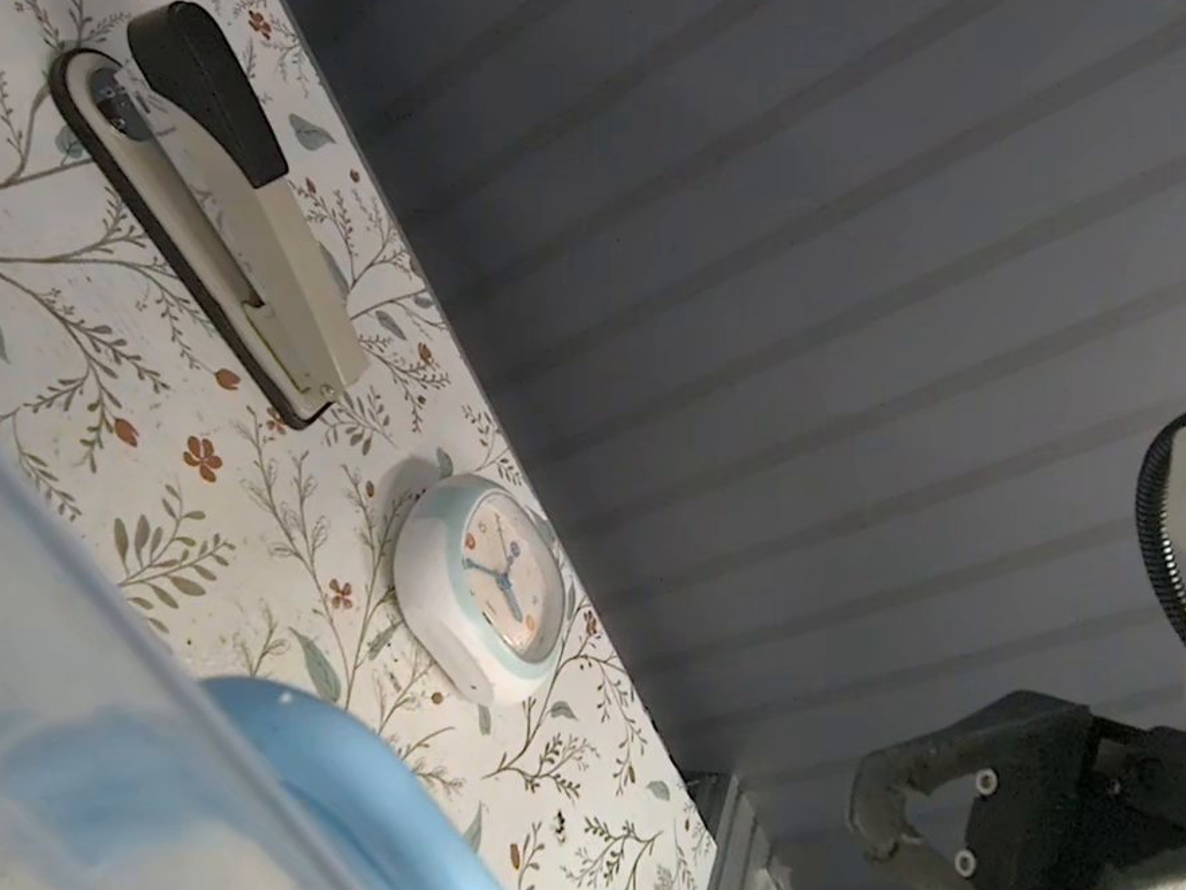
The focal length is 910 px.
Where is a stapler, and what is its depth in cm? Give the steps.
Position in the image: (184, 147)
Edges: (161, 252), (289, 177)
Span in pixels = sqrt((289 - 161)**2 + (252 - 177)**2) = 148 px
Physical span ~ 5.9 cm
Depth = focal length * physical span / span in pixels = 910 * 5.9 / 148 = 36.3 cm
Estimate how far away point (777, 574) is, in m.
0.619
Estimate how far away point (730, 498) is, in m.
0.605
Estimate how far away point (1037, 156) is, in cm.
47.4
